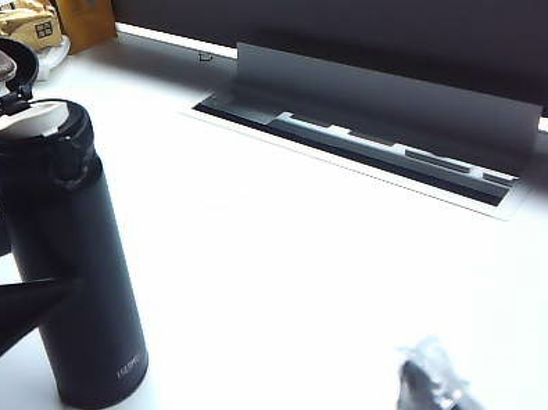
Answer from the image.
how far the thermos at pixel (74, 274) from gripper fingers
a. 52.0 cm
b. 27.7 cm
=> b.
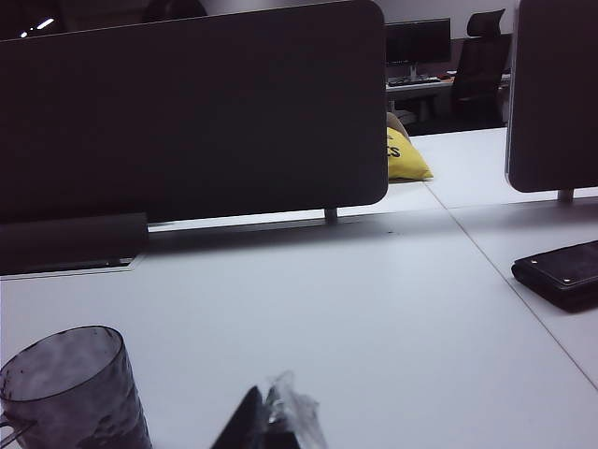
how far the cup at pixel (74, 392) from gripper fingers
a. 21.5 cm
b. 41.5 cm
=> a.
